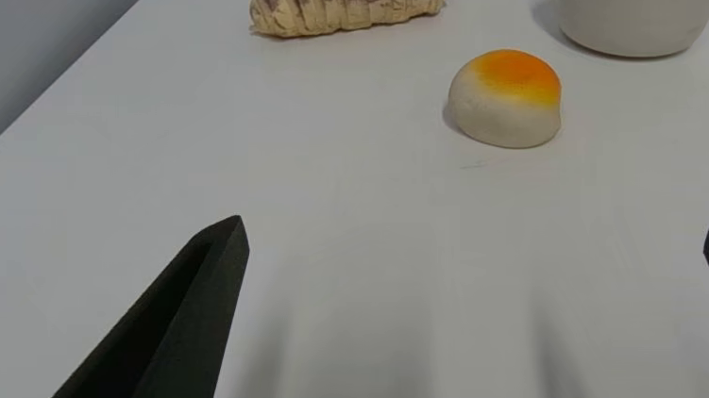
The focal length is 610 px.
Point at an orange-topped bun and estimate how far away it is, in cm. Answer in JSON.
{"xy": [502, 99], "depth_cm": 32.1}
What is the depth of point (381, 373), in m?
0.225
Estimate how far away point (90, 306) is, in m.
0.253
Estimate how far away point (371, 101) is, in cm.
38.7
